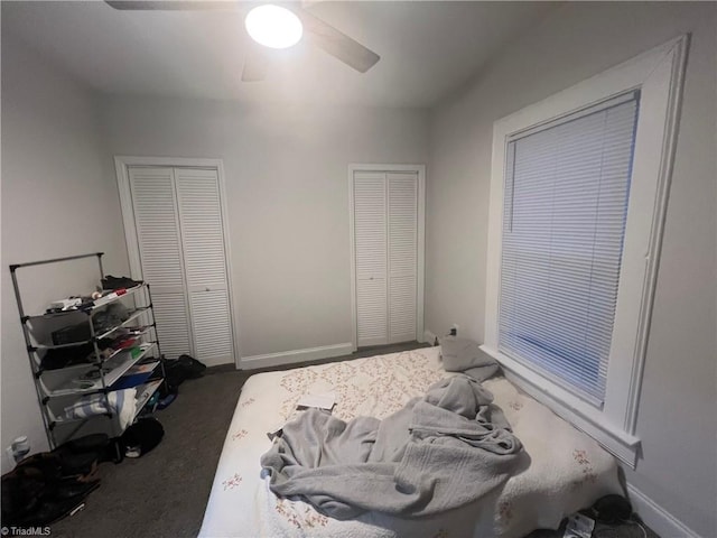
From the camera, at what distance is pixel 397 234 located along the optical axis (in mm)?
3258

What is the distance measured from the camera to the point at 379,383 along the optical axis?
77.2 inches

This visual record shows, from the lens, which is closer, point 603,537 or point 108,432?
point 603,537

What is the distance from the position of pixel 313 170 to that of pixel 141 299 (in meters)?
2.08

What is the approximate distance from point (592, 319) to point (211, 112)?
3.30m

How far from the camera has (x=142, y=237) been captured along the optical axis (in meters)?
2.73

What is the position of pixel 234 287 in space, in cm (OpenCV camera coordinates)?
(-126, 19, 295)

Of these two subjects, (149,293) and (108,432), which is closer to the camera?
(108,432)

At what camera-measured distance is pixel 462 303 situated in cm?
268

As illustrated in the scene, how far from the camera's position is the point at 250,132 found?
108 inches

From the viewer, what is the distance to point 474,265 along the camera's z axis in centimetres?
246

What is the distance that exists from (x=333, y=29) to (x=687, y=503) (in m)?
2.58

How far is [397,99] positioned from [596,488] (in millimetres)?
3081

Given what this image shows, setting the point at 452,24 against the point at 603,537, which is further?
the point at 452,24

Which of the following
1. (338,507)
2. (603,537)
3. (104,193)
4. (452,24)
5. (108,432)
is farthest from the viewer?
(104,193)

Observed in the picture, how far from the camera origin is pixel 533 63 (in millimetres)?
1760

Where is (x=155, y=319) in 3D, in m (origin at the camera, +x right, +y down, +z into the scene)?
(-2.00, 0.50, 2.84)

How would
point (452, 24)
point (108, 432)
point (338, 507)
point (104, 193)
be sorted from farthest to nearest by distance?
point (104, 193), point (108, 432), point (452, 24), point (338, 507)

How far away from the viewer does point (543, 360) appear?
185 centimetres

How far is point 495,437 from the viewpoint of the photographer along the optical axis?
134 cm

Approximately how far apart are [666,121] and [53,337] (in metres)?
3.25

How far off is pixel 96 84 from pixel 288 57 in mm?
1650

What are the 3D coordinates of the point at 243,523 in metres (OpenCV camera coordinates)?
(-0.43, 0.94, 1.07)
